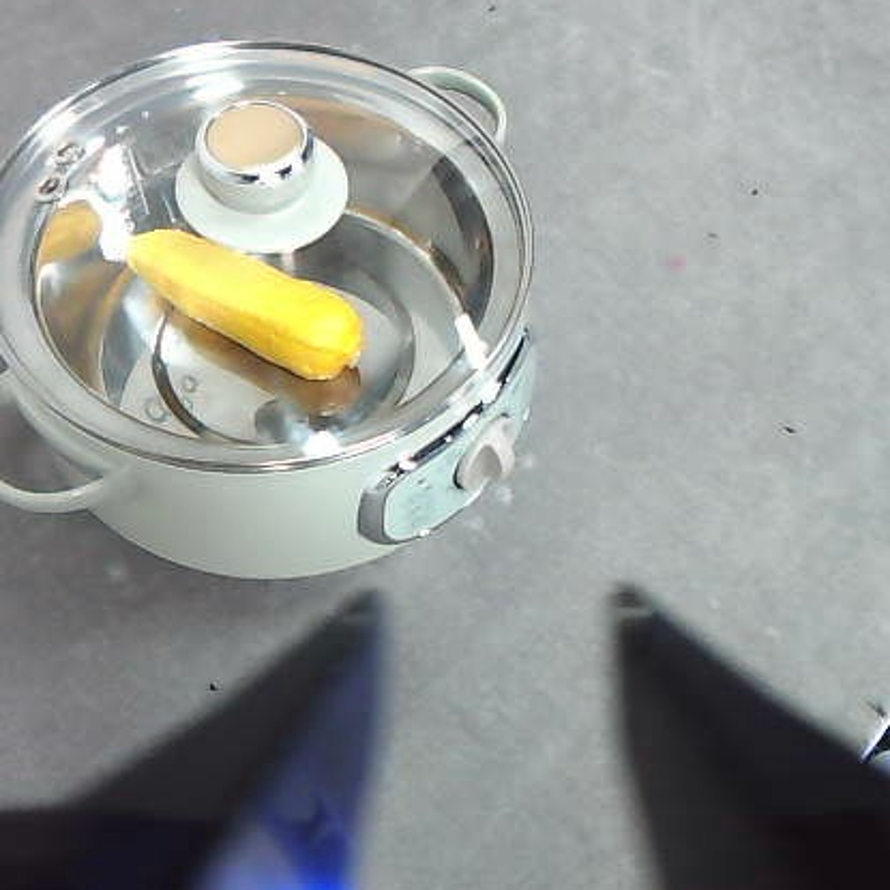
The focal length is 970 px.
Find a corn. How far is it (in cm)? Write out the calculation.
Position in the image: (292, 322)
Edge pixels: (131, 241), (360, 355)
Size in pixels = √((360 − 131)² + (355 − 241)²) = 256 px
Physical size ≈ 12.8 cm
Depth = focal length × physical size ÷ size in pixels = 970 × 12.8 ÷ 256 = 48.5 cm
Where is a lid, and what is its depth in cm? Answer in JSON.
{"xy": [316, 161], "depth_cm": 40.5}
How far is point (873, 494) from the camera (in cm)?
55.3
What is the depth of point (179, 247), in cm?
48.5
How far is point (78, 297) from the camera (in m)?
0.46
